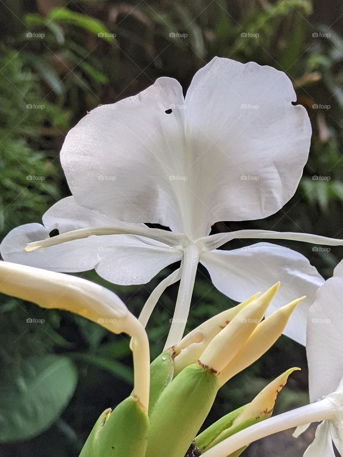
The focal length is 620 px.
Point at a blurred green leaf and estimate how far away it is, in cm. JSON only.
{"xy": [81, 22], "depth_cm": 32.1}
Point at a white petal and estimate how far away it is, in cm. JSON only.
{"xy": [192, 149], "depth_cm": 15.3}
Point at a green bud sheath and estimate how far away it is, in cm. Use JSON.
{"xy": [160, 375], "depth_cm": 13.9}
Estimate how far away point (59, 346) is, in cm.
32.1
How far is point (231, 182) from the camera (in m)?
0.151
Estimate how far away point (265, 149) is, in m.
0.148
